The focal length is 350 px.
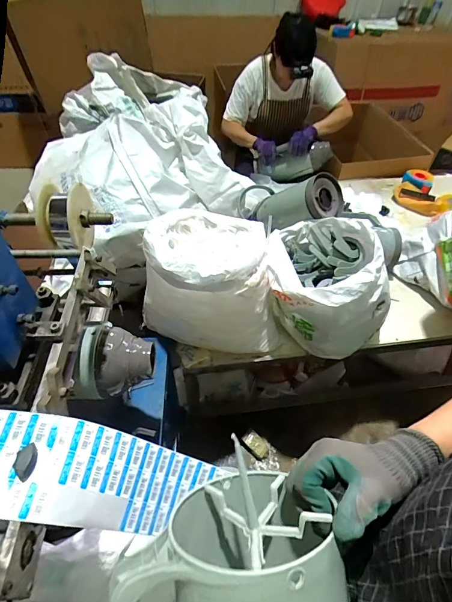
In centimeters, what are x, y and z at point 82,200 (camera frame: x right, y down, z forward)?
(-28.2, -19.7, 68.2)

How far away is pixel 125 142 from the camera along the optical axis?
1.177 metres

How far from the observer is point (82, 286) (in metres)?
0.559

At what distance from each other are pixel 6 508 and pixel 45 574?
37.4 cm

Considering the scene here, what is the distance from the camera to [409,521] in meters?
0.275

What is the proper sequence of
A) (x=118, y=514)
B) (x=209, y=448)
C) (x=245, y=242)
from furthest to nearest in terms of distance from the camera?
1. (x=209, y=448)
2. (x=245, y=242)
3. (x=118, y=514)

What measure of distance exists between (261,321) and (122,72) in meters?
1.371

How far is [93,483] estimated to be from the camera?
0.417m

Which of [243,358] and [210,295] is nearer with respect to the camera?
[210,295]

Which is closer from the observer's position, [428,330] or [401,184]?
[428,330]

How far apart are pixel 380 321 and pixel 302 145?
3.490 feet

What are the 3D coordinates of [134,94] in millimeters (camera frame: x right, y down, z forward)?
(-427, -969, 1625)

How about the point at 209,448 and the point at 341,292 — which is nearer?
the point at 341,292

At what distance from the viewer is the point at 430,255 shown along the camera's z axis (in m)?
1.281

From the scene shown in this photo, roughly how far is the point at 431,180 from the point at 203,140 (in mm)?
1298

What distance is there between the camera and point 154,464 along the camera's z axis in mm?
496

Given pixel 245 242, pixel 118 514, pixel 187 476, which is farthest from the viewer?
pixel 245 242

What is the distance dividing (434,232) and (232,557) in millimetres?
1314

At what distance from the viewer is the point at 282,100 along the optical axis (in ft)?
5.835

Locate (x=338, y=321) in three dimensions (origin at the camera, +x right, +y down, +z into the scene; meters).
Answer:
(0.319, 0.057, 0.984)

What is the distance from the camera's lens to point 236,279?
0.873 m

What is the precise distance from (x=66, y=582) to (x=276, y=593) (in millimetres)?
581

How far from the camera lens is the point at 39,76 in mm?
2018
